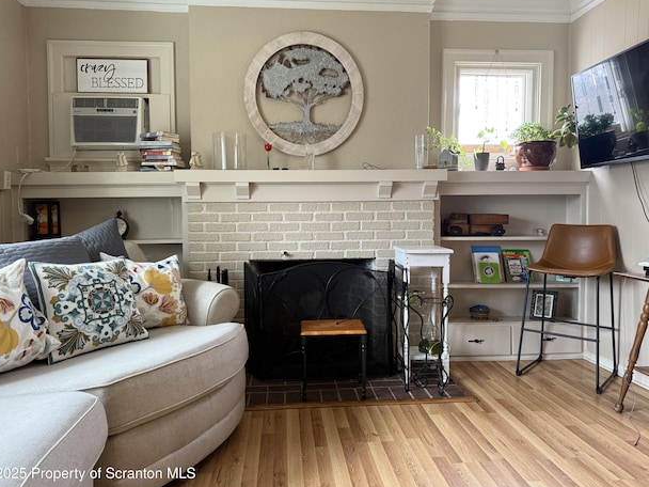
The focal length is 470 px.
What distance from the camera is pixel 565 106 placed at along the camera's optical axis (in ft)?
11.1

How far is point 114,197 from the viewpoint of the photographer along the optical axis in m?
3.07

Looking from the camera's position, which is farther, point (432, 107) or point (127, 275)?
point (432, 107)

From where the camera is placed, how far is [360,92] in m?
3.14

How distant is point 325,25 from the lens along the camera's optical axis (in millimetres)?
3129

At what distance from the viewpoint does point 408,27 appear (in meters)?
3.15

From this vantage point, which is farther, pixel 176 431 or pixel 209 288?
pixel 209 288

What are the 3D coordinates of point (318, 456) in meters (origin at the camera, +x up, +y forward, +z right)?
(-0.90, 1.98, -0.02)

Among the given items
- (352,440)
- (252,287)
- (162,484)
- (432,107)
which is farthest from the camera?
(432,107)

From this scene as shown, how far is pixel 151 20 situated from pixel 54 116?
0.92m

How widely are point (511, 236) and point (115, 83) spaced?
9.75ft

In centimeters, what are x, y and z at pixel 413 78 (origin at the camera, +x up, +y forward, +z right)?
(112, 317, 60)

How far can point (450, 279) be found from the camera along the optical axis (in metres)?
3.47

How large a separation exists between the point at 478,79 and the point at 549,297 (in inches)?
65.3

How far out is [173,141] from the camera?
10.2 feet

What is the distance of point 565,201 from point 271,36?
243cm

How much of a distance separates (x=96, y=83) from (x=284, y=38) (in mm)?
1324

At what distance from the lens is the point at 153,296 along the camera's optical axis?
2.21 m

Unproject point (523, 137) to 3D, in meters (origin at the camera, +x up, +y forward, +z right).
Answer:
(0.73, 3.24, 1.38)

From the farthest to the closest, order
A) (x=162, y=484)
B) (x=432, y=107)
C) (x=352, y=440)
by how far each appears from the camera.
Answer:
(x=432, y=107), (x=352, y=440), (x=162, y=484)

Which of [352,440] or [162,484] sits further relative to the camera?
[352,440]

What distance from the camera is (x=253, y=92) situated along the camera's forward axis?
3.09 m

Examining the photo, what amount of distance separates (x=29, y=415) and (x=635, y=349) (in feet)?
8.46
